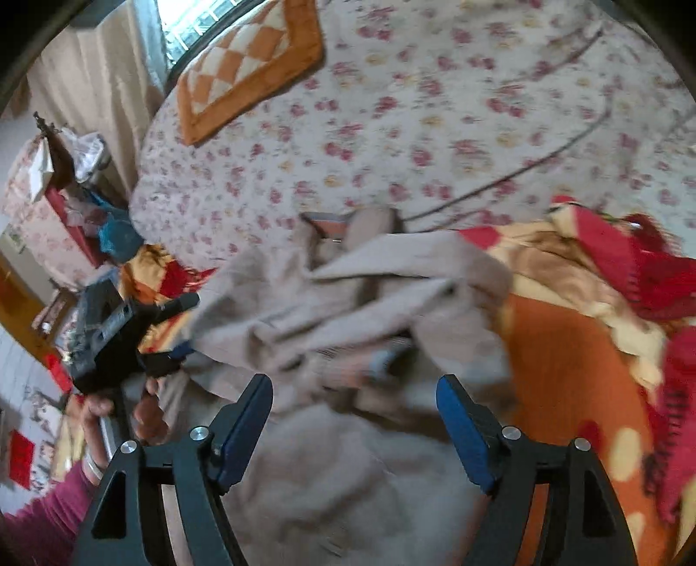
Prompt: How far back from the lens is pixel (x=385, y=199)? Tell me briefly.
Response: Roughly 354 mm from the viewpoint.

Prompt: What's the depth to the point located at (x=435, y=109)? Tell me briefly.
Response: Its depth is about 279 mm.

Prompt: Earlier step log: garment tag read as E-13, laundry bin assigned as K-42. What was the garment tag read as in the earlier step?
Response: The garment tag was read as E-13.

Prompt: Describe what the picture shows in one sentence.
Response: A wide-angle view over a pair of black gripper fingers shows a rumpled grey-beige piece of clothing lying on colorful bedding, with floral-patterned fabric behind it and a person's hand holding a black device on the left.

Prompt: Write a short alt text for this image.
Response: A gripper's two dark jaws point toward a crumpled greyish garment on a bed, with a hand holding a black device at the left.

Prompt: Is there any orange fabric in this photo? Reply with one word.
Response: Yes

